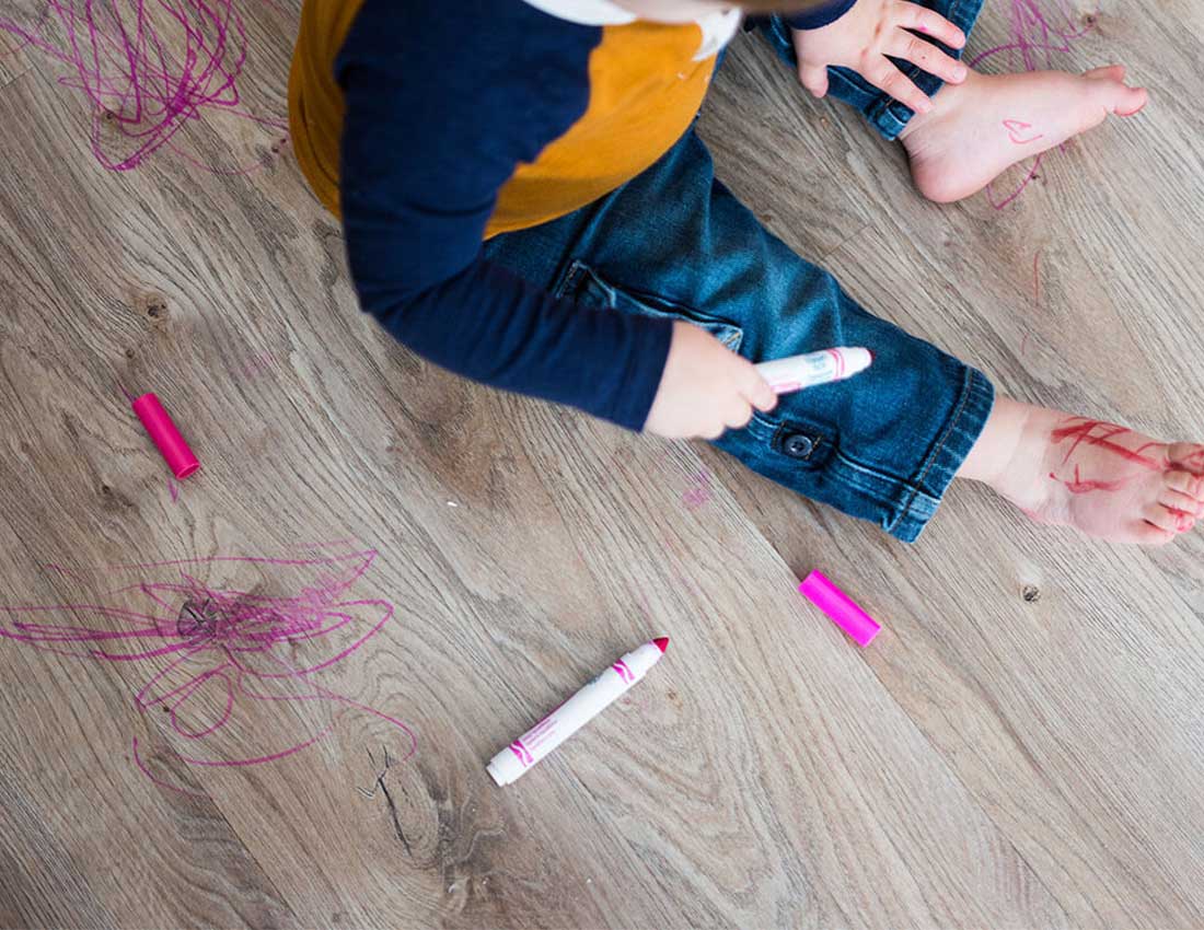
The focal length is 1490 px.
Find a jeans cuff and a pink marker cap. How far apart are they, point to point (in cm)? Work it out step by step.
Jeans cuff: at (944, 458), depth ≈ 78.1 cm
Pink marker cap: at (165, 436), depth ≈ 80.5 cm
Offset in the image plane ≈ 41.5 cm
Depth offset = 80.5 - 78.1 = 2.4 cm
Straight-line distance = sqrt(offset in the image plane^2 + depth offset^2) = sqrt(41.5^2 + 2.4^2) = 41.6 cm
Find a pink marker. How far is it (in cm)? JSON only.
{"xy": [575, 713], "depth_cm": 79.3}
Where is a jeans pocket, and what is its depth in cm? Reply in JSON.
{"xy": [640, 303], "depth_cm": 76.3}
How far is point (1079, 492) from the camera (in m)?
0.791
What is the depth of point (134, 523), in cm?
81.0
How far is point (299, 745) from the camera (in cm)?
79.9
